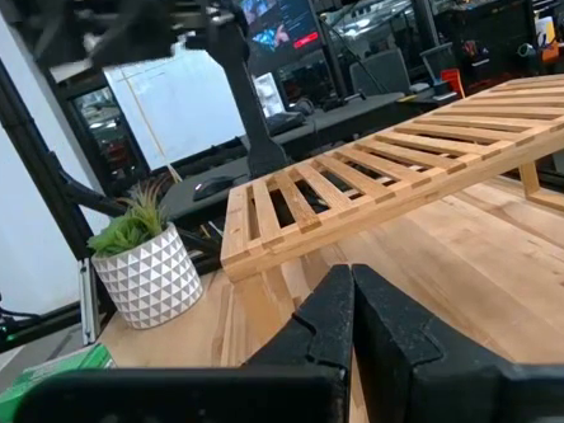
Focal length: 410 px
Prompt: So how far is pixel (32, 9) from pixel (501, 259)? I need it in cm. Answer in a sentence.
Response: A string stretched from pixel (32, 9) to pixel (501, 259) would measure 52.8 cm.

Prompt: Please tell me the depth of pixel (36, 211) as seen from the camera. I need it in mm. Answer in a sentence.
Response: Pixel (36, 211) has a depth from the camera of 2504 mm.

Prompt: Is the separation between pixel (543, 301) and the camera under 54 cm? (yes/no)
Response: Yes

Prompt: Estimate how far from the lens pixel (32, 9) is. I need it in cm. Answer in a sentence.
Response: The range from the camera to pixel (32, 9) is 37.6 cm.

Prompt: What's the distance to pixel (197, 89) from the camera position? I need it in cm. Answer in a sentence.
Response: The depth of pixel (197, 89) is 318.0 cm.

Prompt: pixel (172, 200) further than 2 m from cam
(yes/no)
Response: No

